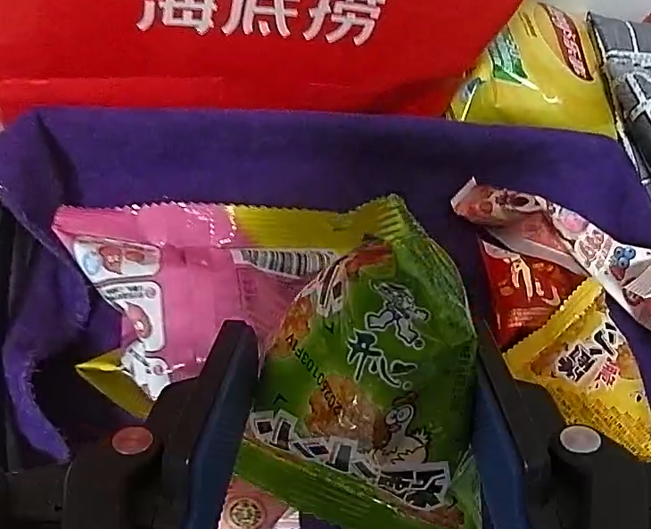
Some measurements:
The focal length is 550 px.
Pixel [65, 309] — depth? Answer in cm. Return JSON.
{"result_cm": 19.2}

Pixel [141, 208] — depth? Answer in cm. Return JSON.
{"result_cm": 17.3}

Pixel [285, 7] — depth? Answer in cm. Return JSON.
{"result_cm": 19.1}

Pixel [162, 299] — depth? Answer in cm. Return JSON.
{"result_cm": 15.5}

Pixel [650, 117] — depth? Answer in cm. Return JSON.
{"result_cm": 27.9}

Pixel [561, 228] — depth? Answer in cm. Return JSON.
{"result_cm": 24.9}

